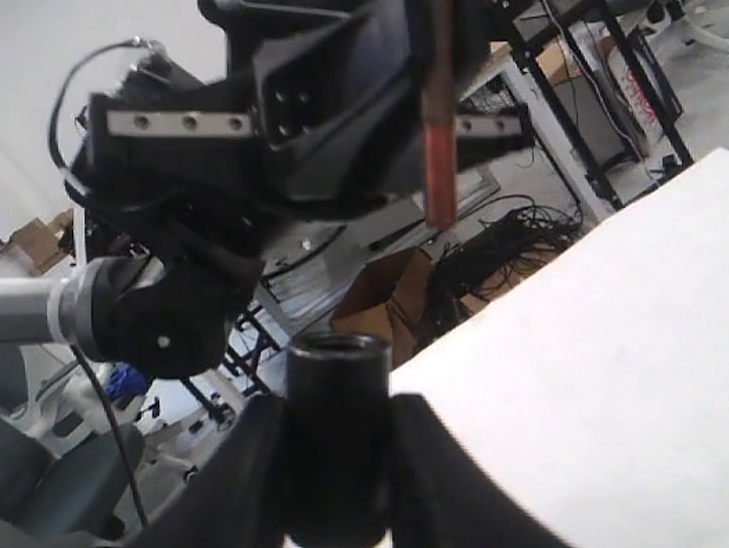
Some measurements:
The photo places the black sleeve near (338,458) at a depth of 106 mm.
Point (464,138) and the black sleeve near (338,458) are 175 mm apart.
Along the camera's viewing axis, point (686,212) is 672 mm out.
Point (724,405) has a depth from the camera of 469 mm.
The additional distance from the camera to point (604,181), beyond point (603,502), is 1629 mm.
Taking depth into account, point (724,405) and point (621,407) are 71 mm apart.
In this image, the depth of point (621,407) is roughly 521 mm.
